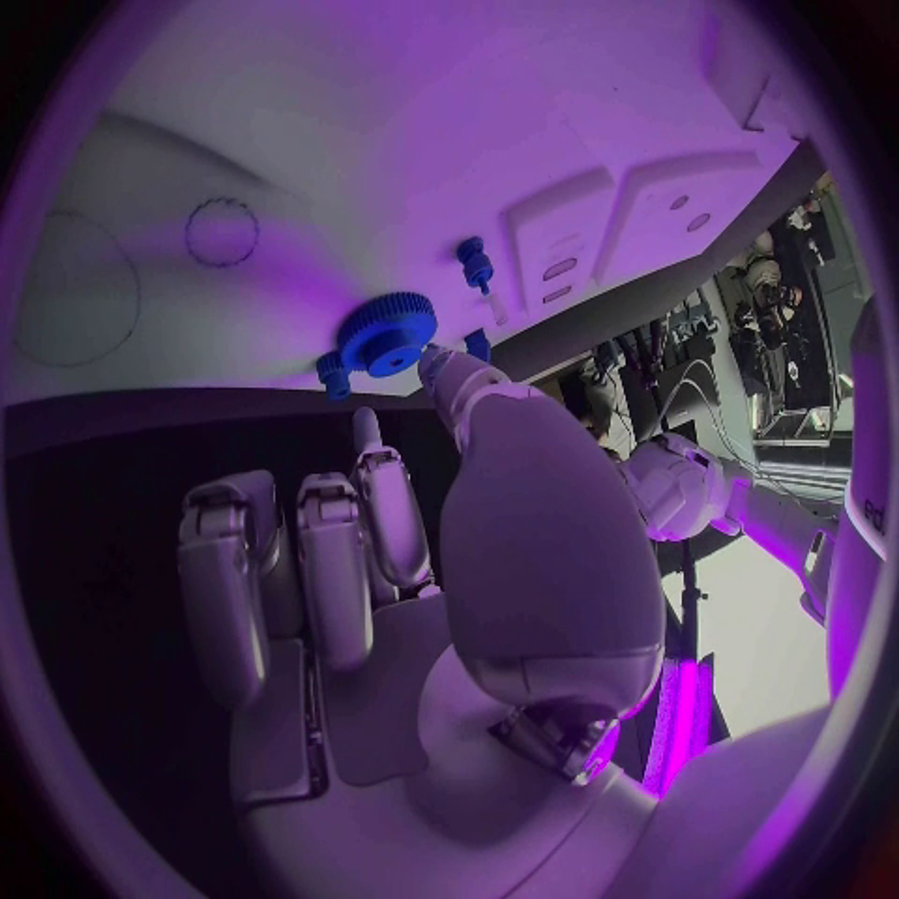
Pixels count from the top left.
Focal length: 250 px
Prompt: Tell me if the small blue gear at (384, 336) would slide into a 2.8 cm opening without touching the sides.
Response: No.

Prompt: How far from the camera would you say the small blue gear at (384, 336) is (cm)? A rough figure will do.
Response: 14 cm.

